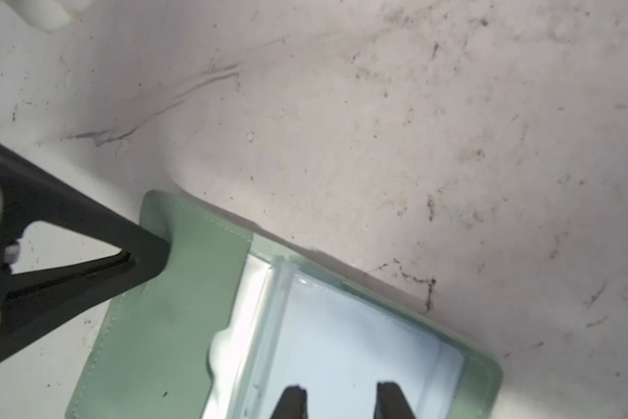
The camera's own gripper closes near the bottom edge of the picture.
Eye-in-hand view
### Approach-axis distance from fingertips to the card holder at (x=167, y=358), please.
The card holder at (x=167, y=358) is 0.056 metres ahead.

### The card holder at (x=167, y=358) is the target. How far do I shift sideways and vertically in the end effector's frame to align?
You'd move 0.077 metres to the left and 0.050 metres down.

